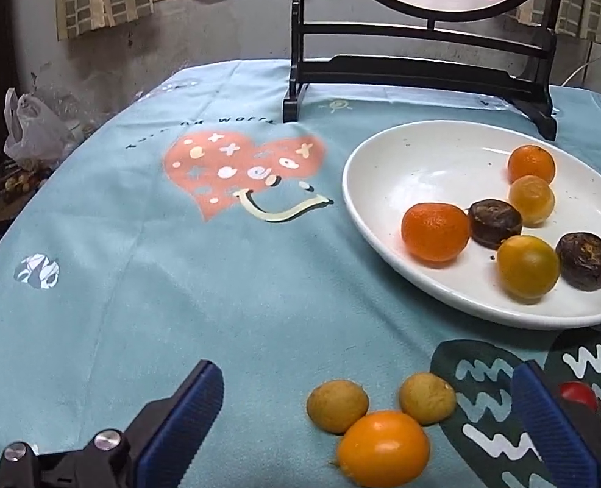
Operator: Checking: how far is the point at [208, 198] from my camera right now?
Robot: 301 mm.
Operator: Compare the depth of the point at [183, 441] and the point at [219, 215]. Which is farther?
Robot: The point at [219, 215].
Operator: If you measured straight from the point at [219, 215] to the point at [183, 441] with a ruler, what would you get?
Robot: 215 mm.
